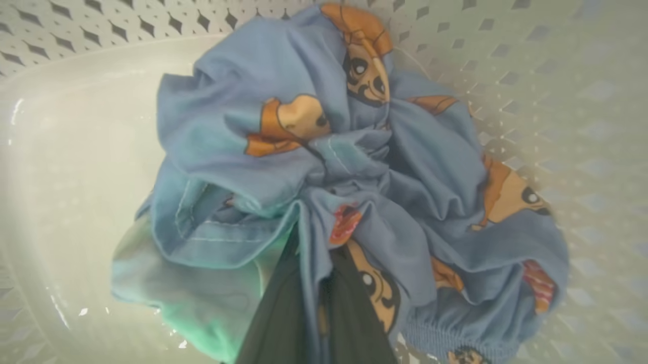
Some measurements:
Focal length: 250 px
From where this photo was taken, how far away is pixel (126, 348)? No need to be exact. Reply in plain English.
The depth of pixel (126, 348) is 0.14 m.

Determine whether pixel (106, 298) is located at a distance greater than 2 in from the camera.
Yes.

